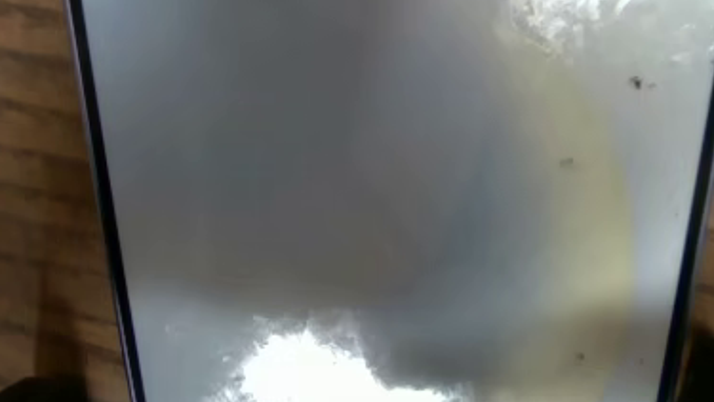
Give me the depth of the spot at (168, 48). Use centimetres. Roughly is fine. 7
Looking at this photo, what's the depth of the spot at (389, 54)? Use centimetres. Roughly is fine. 7
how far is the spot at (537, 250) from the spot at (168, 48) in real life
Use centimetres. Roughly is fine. 5
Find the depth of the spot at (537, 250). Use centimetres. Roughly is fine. 8
